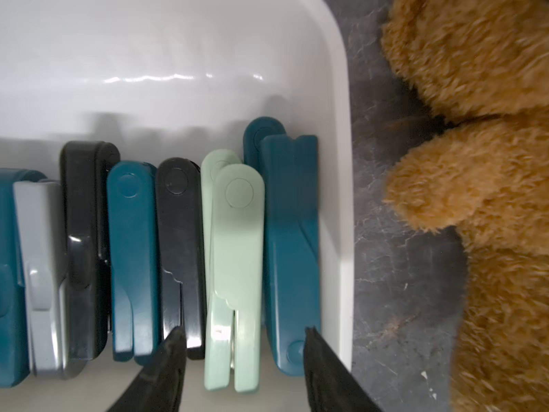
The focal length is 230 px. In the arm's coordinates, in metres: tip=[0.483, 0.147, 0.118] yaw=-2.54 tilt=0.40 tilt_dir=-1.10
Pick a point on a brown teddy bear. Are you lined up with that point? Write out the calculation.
Brown teddy bear: at (501, 178)
Going straight down, the gripper lands at: (245, 289)
Error right in the image ≈ 0.154 m
Error up in the image ≈ 0.063 m
Image right, in the arm's axes = (cos(yaw), sin(yaw)) = (cos(-2.54), sin(-2.54)) = (-0.824, -0.566)
Image up, in the arm's axes = (-sin(yaw), cos(yaw)) = (0.566, -0.824)
Move = error right · image right + error up · image up = 0.154 · (-0.824, -0.566) + 0.063 · (0.566, -0.824) = (-0.091, -0.139) m
New position = tip + move = (0.483, 0.147) + (-0.091, -0.139) = (0.392, 0.008) m
Length of the move = √((-0.091)² + (-0.139)²) = 0.166 m
Lined up (within 0.02 m)? 0.166 ≥ 0.02, so no
